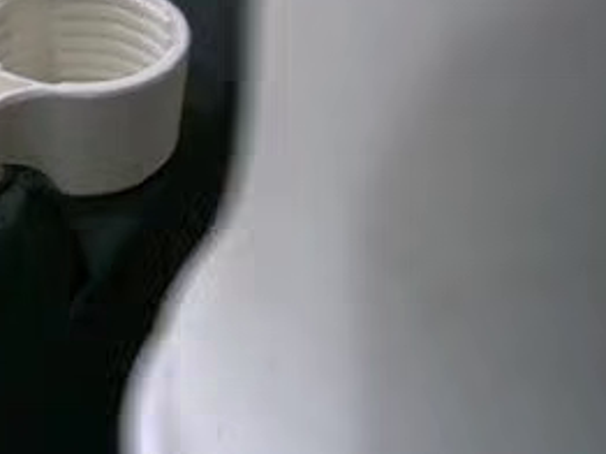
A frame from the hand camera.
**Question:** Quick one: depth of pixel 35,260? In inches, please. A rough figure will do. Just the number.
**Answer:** 4

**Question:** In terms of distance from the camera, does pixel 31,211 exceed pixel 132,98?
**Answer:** no

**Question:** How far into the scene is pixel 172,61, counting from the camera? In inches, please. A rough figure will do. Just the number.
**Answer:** 10

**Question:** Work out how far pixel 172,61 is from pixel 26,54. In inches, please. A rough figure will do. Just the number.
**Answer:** 2

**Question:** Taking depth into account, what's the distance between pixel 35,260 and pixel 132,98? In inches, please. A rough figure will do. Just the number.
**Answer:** 6

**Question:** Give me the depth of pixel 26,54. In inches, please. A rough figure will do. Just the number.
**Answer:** 11

